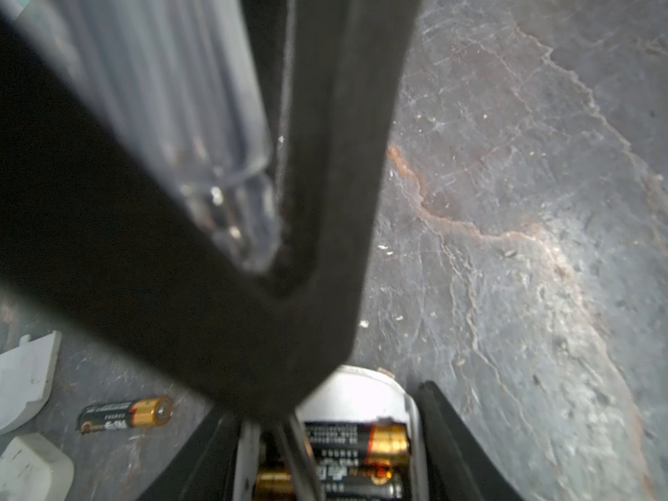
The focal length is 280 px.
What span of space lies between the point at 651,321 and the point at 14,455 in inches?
10.17

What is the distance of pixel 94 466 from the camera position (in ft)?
0.417

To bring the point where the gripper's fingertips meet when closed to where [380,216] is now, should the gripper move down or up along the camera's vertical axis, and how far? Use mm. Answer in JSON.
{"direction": "up", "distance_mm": 63}

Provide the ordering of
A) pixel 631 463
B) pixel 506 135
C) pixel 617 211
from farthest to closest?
pixel 506 135 > pixel 617 211 > pixel 631 463

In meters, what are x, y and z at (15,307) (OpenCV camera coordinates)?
(-0.206, 0.034, 0.180)

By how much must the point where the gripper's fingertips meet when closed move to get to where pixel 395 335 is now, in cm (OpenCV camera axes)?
(2.5, -1.7, 1.5)

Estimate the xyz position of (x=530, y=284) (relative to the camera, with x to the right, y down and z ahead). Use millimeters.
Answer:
(72, 12, 104)

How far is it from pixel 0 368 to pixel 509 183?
284 mm

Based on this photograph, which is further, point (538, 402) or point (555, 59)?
point (555, 59)

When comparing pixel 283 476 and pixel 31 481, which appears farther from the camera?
pixel 31 481

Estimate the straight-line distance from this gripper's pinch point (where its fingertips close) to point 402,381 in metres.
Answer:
0.028

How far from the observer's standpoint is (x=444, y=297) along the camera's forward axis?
0.111 metres

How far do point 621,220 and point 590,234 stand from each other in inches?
0.44

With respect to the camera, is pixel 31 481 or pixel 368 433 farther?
pixel 31 481

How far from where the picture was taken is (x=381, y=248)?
12.4cm

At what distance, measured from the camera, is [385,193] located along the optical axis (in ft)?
0.438

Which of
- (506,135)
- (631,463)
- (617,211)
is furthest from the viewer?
(506,135)

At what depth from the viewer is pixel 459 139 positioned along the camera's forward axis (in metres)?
0.132

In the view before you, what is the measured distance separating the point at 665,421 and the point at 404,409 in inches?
2.92

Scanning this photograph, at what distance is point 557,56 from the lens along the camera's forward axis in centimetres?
13.3

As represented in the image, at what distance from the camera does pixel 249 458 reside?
76 millimetres

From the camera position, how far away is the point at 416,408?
0.082m

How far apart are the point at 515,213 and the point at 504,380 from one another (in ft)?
0.197

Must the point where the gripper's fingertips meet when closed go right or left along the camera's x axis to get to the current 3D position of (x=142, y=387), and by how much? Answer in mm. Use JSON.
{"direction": "left", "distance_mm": 90}

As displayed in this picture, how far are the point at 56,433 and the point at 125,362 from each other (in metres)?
0.044

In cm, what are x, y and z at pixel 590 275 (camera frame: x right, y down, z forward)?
(9.0, 0.8, 10.0)

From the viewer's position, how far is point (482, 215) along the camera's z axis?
117 mm
